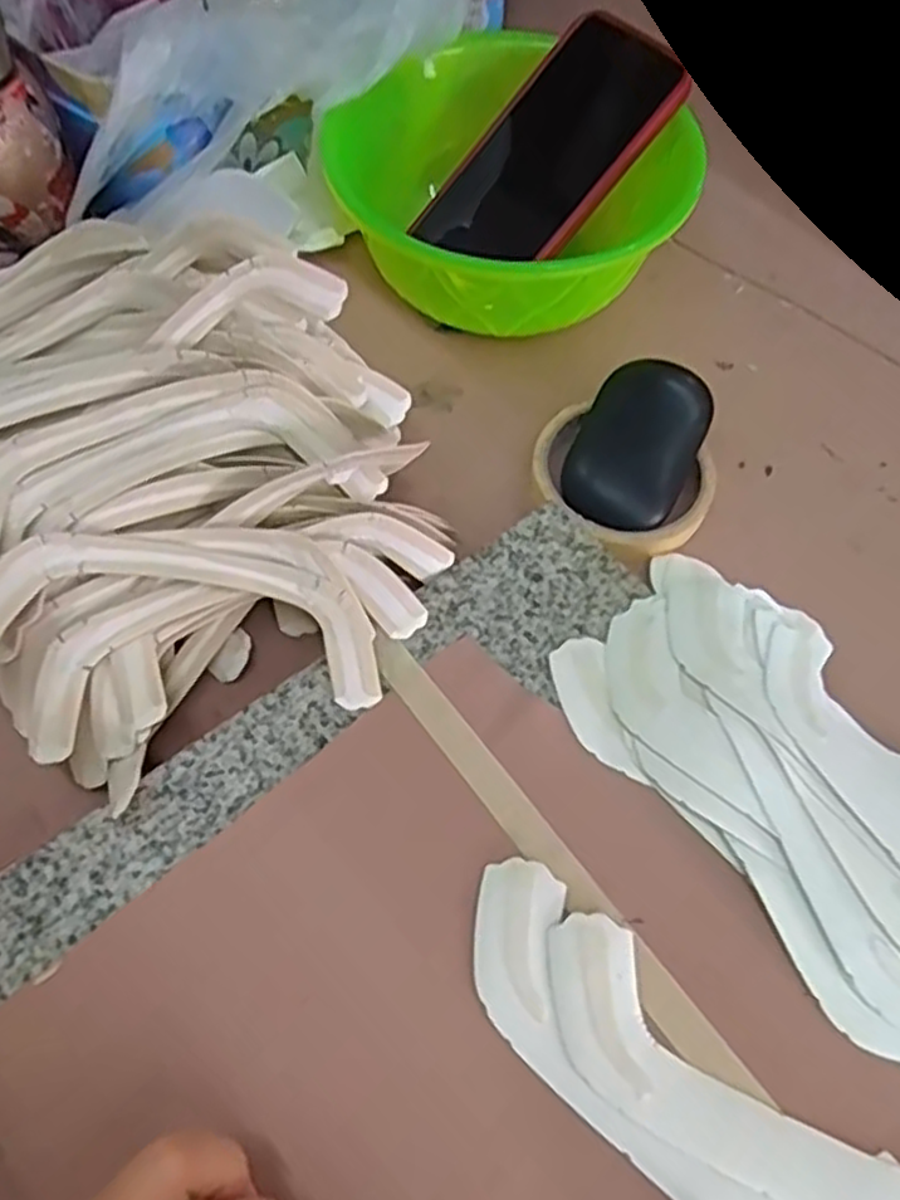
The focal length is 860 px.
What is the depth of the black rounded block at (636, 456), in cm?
42.6
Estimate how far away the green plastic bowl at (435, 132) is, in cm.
46.2
